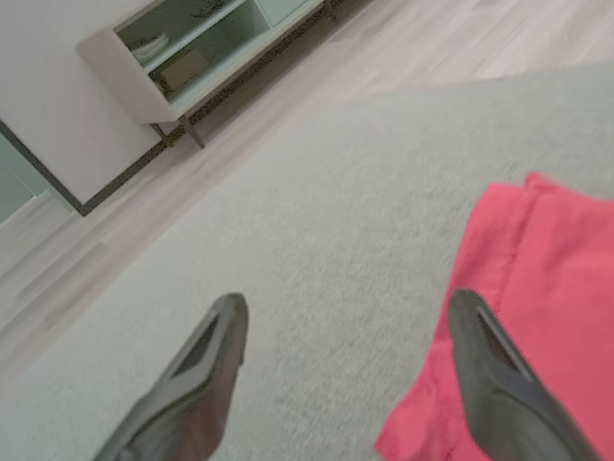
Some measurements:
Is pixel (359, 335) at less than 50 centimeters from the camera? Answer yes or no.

Yes

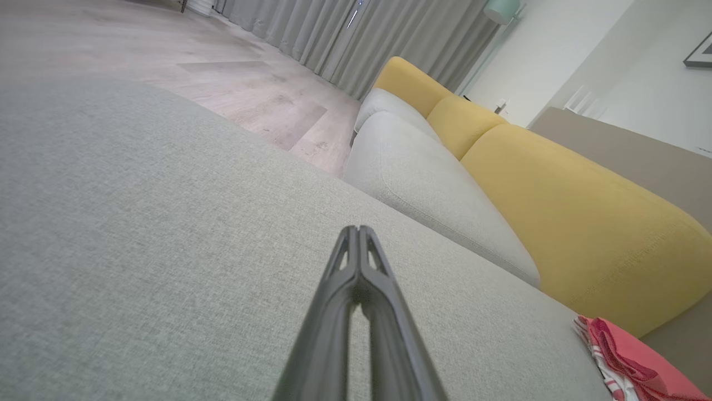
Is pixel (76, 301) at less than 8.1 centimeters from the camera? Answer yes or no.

No

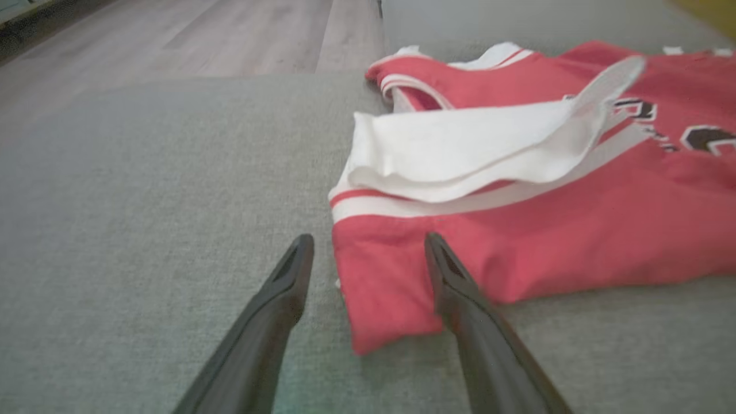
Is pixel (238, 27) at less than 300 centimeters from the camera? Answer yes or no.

Yes

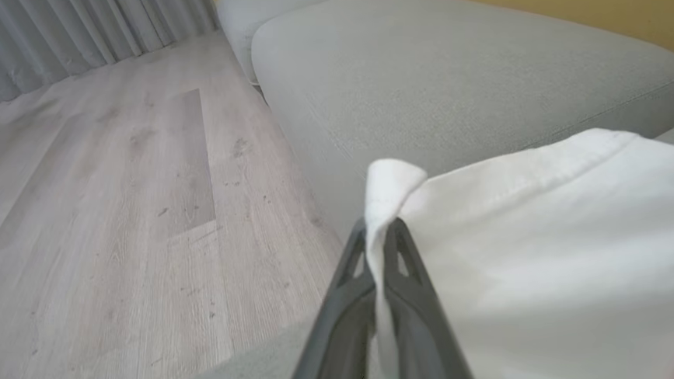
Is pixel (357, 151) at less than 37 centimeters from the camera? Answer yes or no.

No

